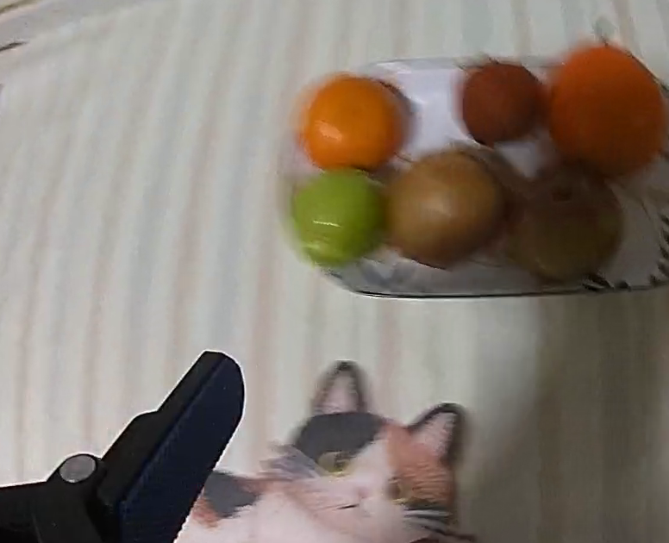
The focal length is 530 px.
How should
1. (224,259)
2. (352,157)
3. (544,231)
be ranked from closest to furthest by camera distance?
(544,231), (352,157), (224,259)

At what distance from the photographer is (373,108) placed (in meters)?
0.292

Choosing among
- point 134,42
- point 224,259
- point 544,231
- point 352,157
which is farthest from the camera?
point 134,42

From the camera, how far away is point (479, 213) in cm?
25.7

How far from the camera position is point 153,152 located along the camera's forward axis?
1.301ft

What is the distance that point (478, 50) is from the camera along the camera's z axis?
35.0 centimetres

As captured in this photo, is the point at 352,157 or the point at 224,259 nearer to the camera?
the point at 352,157

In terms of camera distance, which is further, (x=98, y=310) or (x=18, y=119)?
(x=18, y=119)

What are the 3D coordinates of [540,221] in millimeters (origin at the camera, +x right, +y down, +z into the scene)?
(103, -24, 251)

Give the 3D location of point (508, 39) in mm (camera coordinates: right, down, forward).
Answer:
(124, -171, 347)

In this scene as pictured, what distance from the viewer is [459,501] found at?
282 millimetres

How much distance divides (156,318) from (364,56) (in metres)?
0.242

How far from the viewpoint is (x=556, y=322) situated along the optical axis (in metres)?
0.292

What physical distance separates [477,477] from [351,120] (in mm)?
217

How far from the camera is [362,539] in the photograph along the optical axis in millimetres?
290

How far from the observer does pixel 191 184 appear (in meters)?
0.379

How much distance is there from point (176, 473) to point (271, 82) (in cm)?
34.7

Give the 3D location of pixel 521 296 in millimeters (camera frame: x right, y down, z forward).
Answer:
(103, 16, 282)

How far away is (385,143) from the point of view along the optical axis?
0.299 metres

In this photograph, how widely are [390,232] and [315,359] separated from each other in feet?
0.317

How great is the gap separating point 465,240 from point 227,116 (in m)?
0.220

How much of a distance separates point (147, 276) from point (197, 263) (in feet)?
0.141

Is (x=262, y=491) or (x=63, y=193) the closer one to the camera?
(x=262, y=491)
